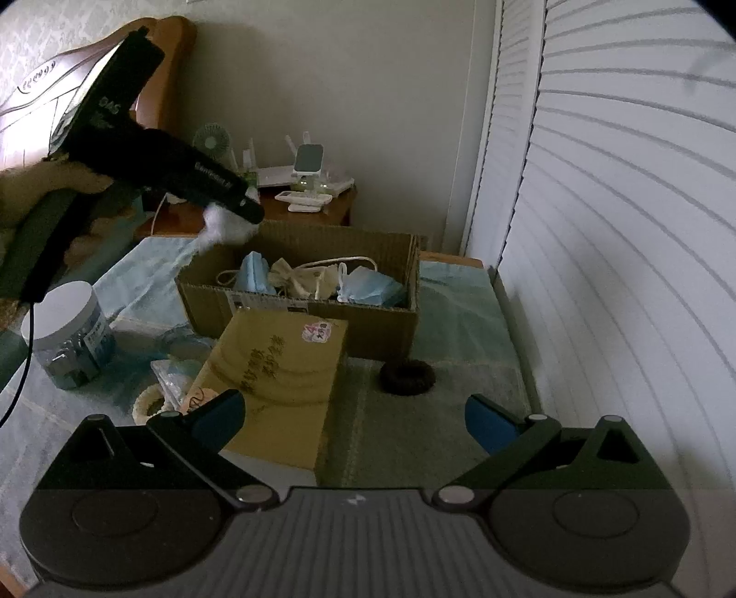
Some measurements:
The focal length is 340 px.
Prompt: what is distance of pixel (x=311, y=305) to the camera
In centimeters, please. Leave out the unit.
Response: 27.8

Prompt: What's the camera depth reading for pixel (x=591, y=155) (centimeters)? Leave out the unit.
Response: 22.0

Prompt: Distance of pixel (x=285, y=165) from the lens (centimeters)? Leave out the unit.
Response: 94.0

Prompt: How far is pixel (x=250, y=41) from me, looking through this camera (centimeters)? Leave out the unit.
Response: 71.6

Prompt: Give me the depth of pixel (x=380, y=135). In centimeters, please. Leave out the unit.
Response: 85.7

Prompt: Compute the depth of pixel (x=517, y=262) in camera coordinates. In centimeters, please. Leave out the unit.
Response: 40.6

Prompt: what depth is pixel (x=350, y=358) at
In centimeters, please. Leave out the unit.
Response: 31.3

